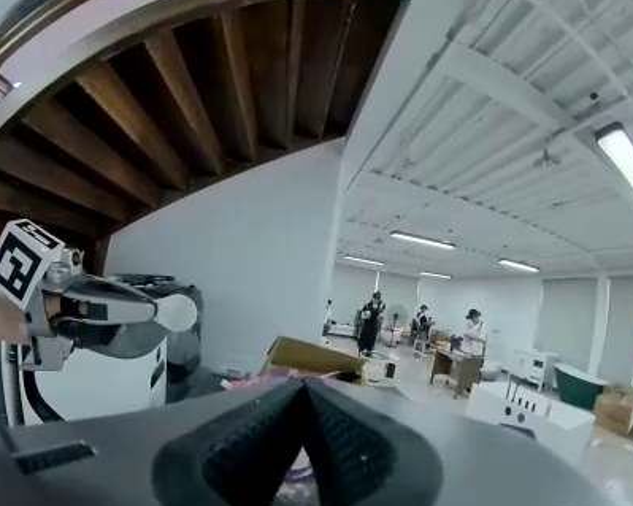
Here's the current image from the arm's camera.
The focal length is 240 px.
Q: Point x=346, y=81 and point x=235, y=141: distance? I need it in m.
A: 0.84
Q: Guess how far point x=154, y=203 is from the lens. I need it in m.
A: 1.57
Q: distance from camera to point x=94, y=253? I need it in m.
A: 1.52
